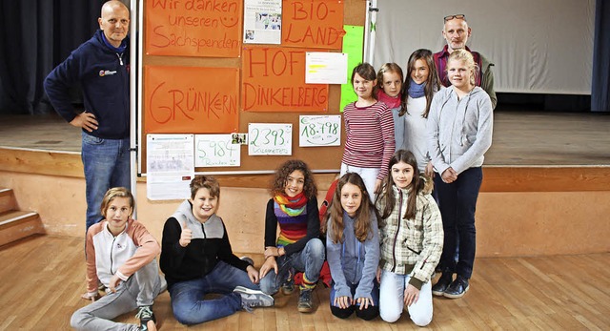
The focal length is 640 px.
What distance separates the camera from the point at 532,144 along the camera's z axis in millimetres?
5180

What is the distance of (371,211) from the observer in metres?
2.96

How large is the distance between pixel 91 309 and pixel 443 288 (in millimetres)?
1665

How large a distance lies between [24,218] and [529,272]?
9.81 feet

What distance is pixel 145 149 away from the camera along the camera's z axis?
3141 mm

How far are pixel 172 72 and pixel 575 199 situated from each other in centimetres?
250

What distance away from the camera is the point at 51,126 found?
5430mm

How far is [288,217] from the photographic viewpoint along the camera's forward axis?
310 cm

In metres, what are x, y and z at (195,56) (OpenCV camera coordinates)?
(-0.53, -0.53, 3.13)

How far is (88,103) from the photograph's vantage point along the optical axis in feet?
10.2

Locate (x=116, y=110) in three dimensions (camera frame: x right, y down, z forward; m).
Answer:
(-0.91, -0.27, 3.11)

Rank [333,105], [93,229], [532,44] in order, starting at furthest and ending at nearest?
[532,44], [333,105], [93,229]

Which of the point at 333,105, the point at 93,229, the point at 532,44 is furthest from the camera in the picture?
the point at 532,44

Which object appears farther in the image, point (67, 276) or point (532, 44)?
point (532, 44)

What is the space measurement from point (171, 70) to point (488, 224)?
2064 millimetres

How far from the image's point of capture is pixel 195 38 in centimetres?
311

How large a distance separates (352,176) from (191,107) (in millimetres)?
886

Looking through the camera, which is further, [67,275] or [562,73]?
[562,73]

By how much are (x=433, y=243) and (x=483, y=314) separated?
425 millimetres

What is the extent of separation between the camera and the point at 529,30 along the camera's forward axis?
8.06 metres

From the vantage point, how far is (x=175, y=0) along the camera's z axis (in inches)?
120

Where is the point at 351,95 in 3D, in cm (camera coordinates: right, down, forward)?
(24, -36, 334)

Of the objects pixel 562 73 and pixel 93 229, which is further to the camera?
pixel 562 73
